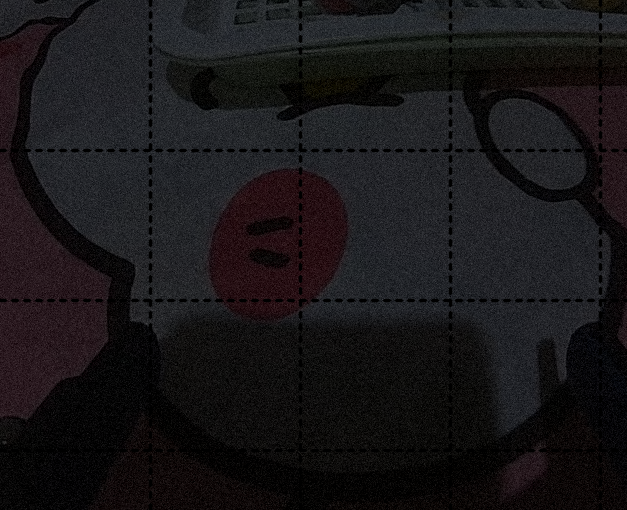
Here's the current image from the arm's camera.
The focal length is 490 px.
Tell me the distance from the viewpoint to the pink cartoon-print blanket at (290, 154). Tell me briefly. 0.178 m or so.
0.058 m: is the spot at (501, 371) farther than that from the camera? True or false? true
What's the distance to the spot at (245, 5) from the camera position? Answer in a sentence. I'd say 0.223 m.
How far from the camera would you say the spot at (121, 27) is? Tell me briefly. About 0.233 m from the camera.
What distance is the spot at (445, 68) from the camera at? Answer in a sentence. I'd estimate 0.192 m.
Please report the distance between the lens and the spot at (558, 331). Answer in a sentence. It's about 0.132 m away.
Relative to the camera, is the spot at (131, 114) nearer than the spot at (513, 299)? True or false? false
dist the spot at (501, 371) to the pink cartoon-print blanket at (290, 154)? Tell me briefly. Close to 0.105 m.
